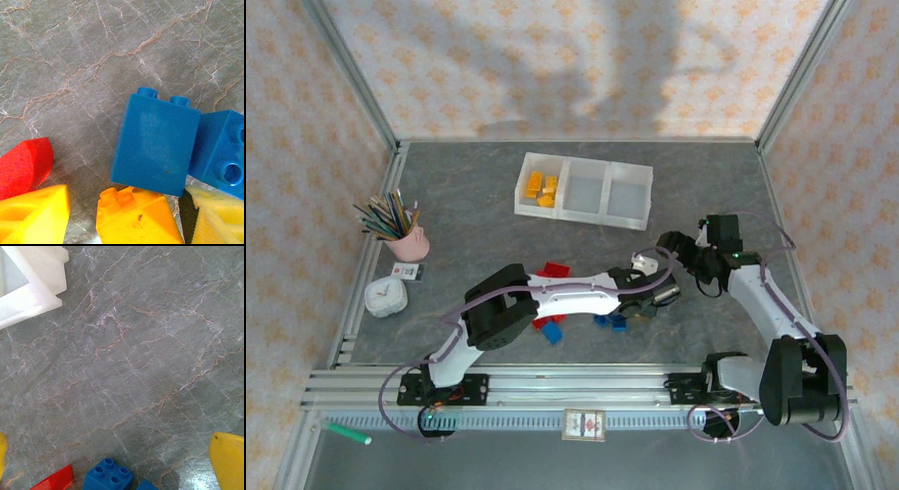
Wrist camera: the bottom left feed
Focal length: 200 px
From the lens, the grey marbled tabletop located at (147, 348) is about 7 in away.
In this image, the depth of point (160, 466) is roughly 7 in.
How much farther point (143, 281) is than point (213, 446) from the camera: 3 in.
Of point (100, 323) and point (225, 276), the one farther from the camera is point (100, 323).
